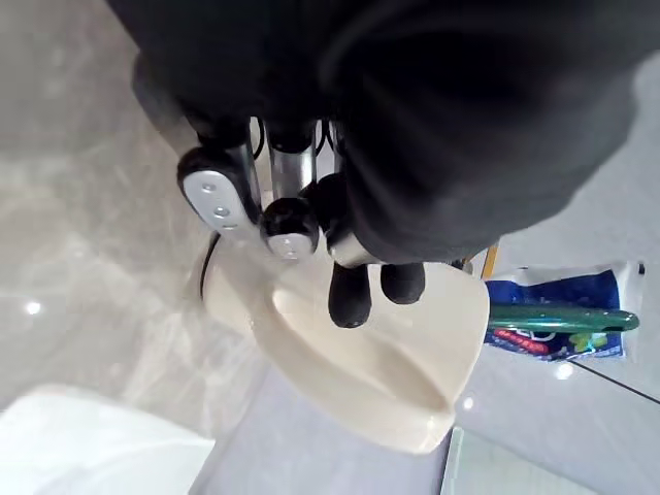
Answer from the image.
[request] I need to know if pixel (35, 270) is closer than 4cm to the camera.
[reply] Nope.
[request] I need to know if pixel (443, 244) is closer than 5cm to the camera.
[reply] Nope.
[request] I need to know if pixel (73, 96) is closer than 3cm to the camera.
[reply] Nope.
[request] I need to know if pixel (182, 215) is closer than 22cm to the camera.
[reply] Yep.
